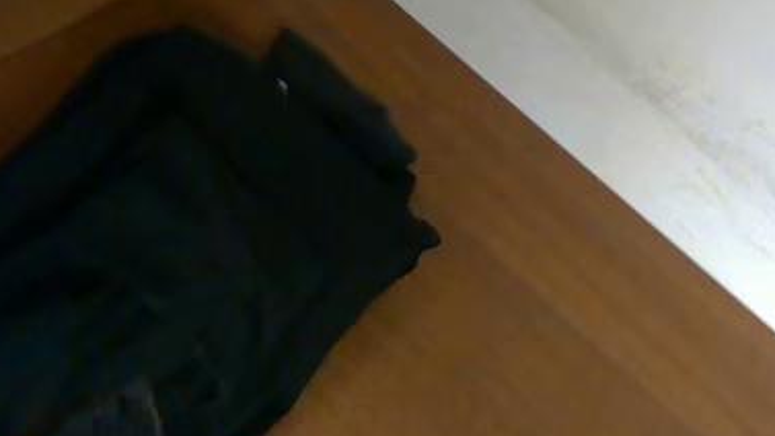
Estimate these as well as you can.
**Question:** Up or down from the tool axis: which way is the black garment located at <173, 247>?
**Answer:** down

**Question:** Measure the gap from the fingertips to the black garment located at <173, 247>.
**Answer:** 380 millimeters

